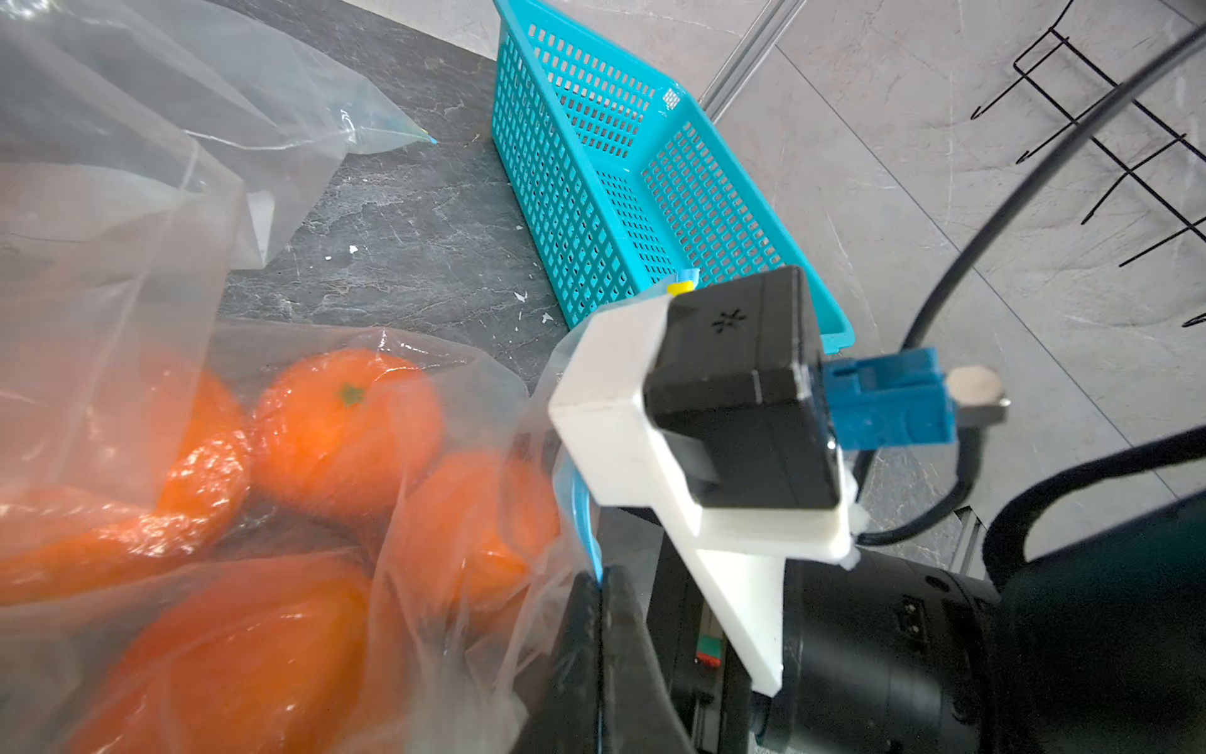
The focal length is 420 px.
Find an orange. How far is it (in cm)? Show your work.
Location: (349, 417)
Edges: (348, 349), (348, 518)
Apparent span = 518 - 349 = 169 px
True span ≈ 7.0 cm
Distance from the camera = focal length · true span / apparent span = 420 · 7.0 / 169 = 17.4 cm
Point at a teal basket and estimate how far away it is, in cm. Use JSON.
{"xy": [638, 197], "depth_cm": 51.8}
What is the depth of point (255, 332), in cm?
20.3
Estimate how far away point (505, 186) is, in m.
0.38
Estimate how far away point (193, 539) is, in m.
0.15
